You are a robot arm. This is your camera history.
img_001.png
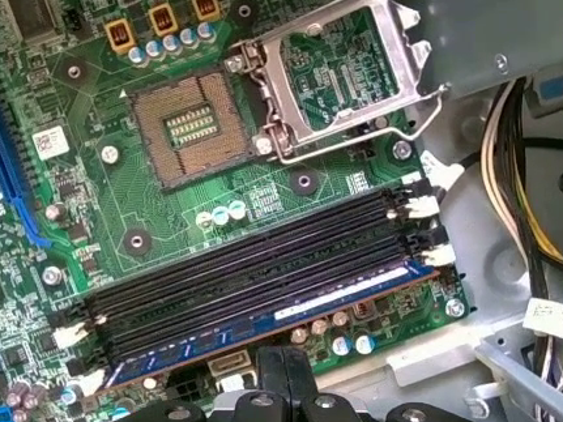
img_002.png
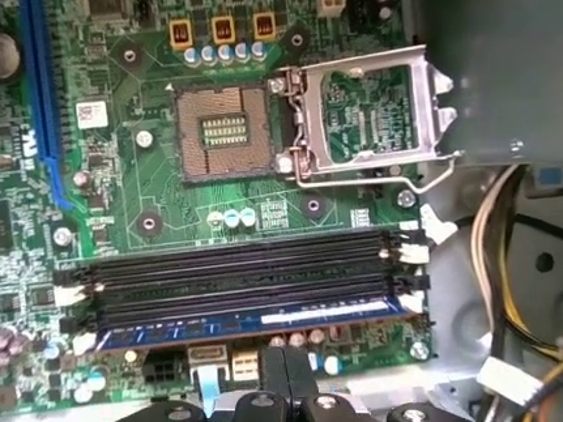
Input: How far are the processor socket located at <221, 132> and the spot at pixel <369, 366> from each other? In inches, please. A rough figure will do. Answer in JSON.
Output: {"estimate_in": 5}
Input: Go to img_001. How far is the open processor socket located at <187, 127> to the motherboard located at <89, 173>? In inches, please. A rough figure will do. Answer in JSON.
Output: {"estimate_in": 2}
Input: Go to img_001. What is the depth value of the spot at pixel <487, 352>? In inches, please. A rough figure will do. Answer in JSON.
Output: {"estimate_in": 9}
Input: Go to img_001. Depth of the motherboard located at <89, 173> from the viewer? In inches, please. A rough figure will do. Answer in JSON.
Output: {"estimate_in": 8}
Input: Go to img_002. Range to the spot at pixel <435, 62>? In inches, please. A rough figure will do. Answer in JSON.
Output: {"estimate_in": 9}
